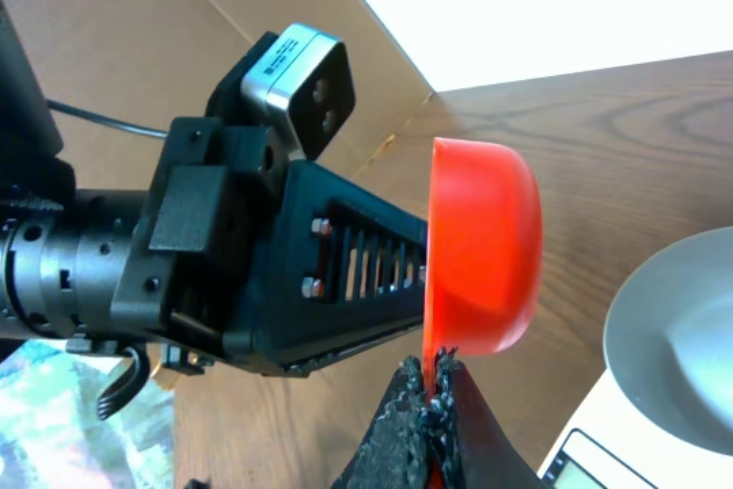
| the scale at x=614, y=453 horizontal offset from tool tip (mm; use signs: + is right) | +113 |
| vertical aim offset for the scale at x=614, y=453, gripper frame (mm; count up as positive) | -146 |
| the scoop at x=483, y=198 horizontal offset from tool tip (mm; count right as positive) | +17 |
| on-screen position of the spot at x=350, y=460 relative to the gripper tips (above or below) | below |
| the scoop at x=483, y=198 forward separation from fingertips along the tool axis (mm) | 36 |
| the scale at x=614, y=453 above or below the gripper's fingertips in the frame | below |
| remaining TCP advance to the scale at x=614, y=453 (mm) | 109 |
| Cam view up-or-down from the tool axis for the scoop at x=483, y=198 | up |
